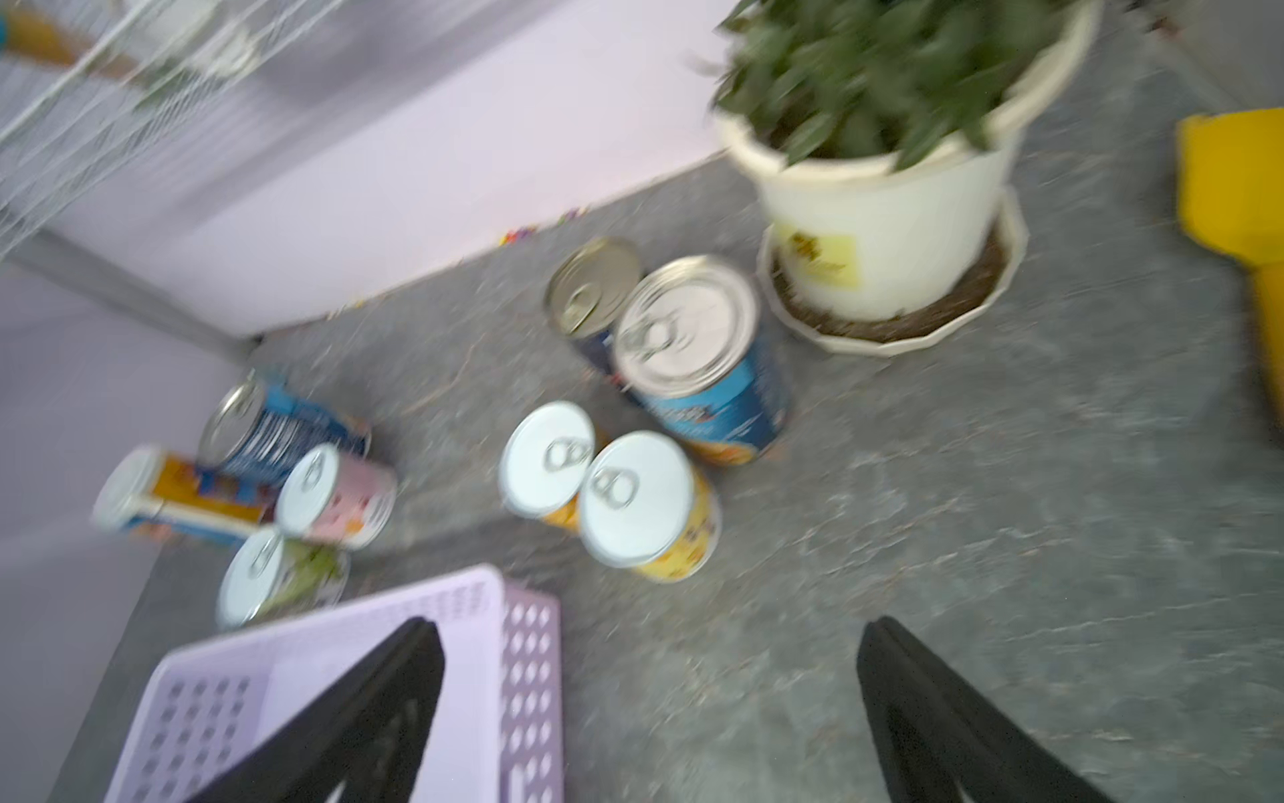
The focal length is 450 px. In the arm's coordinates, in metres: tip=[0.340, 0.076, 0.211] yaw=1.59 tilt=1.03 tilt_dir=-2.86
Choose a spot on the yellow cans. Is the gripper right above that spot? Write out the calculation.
Yellow cans: at (647, 506)
Spot straight below the gripper: (785, 658)
Error right in the picture: about -0.060 m
Error up in the picture: about 0.071 m
Picture right, in the arm's axes = (cos(yaw), sin(yaw)) = (cos(1.59), sin(1.59)) = (-0.019, 1.000)
Picture up, in the arm's axes = (-sin(yaw), cos(yaw)) = (-1.000, -0.019)
Move = error right * picture right + error up * picture up = -0.060 * (-0.019, 1.000) + 0.071 * (-1.000, -0.019) = (-0.070, -0.061) m
Target = tip + move = (0.340, 0.076) + (-0.070, -0.061) = (0.270, 0.015) m
Distance to move = sqrt((-0.070)^2 + (-0.061)^2) = 0.093 m
Lined up (within 0.02 m)? 0.093 >= 0.02, so no
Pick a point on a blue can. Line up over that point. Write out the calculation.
Blue can: at (701, 354)
Spot straight below the gripper: (785, 658)
Error right in the picture: about -0.010 m
Error up in the picture: about 0.129 m
Picture right, in the arm's axes = (cos(yaw), sin(yaw)) = (cos(1.59), sin(1.59)) = (-0.019, 1.000)
Picture up, in the arm's axes = (-sin(yaw), cos(yaw)) = (-1.000, -0.019)
Move = error right * picture right + error up * picture up = -0.010 * (-0.019, 1.000) + 0.129 * (-1.000, -0.019) = (-0.129, -0.012) m
Target = tip + move = (0.340, 0.076) + (-0.129, -0.012) = (0.211, 0.064) m
Distance to move = sqrt((-0.129)^2 + (-0.012)^2) = 0.130 m
Lined up already (within 0.02 m)? 0.130 >= 0.02, so no
